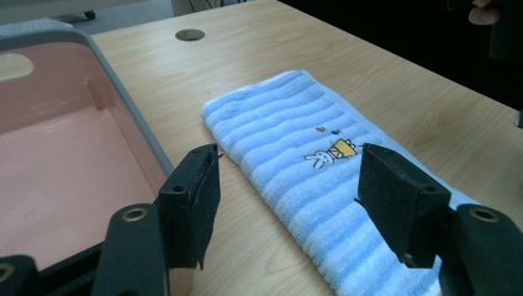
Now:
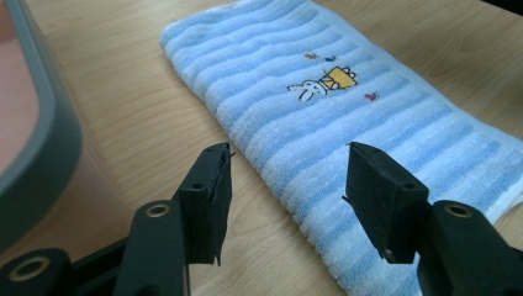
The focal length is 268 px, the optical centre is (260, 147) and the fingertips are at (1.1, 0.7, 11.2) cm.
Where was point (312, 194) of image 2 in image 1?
[327, 243]
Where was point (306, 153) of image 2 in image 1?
[321, 211]
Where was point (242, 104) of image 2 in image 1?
[271, 170]
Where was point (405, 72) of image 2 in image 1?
[392, 144]
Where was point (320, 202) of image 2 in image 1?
[333, 250]
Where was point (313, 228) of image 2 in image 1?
[329, 269]
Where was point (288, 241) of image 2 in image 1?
[308, 279]
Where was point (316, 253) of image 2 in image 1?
[330, 288]
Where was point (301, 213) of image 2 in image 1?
[320, 258]
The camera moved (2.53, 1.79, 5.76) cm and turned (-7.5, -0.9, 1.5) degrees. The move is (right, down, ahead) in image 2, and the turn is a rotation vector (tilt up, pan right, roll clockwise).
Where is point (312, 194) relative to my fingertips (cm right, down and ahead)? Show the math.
Same point in image 1: (327, 243)
Lens distortion: small
With the camera's turn undone = (327, 243) rotated by (7.5, 0.9, -1.5) degrees = (331, 204)
Disparity in x = 331 − 312 = 19 px
Pixels from centre = 331 − 260 = 71 px
Depth = (focal length × move right − pixels from centre × move ahead) ÷ disparity = (268 × 2.53 − 71 × 5.76) ÷ 19 = (678.04 − 408.96) ÷ 19 = 269.08 ÷ 19 = 14.2 cm
Right of the camera = (x − centre x) × depth ÷ focal length = (312 − 260) × 14.2 ÷ 268 = 2.8 cm
Down from the camera = (y − centre y) × depth ÷ focal length = (194 − 147) × 14.2 ÷ 268 = 2.5 cm
Offset = (right, down, depth) − fingertips = (2.8, 2.5, 14.2) − (1.1, 0.7, 11.2) = (1.7, 1.8, 3.0) cm
Would closing now pinch that exact spot? no
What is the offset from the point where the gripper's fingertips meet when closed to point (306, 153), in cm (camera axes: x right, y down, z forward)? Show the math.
Same point in image 1: (321, 211)
Lens distortion: small
With the camera's turn undone = (321, 211) rotated by (7.5, 0.9, -1.5) degrees = (325, 173)
Disparity in y = 173 − 153 = 20 px
Pixels from centre = 173 − 147 = 26 px
Depth = (focal length × move down − pixels from centre × move ahead) ÷ disparity = (268 × 1.79 − 26 × 5.76) ÷ 20 = (479.72 − 149.76) ÷ 20 = 329.96 ÷ 20 = 16.5 cm
Right of the camera = (x − centre x) × depth ÷ focal length = (306 − 260) × 16.5 ÷ 268 = 2.8 cm
Down from the camera = (y − centre y) × depth ÷ focal length = (153 − 147) × 16.5 ÷ 268 = 0.4 cm
Offset = (right, down, depth) − fingertips = (2.8, 0.4, 16.5) − (1.1, 0.7, 11.2) = (1.7, -0.3, 5.3) cm
Would closing now pinch that exact spot? no
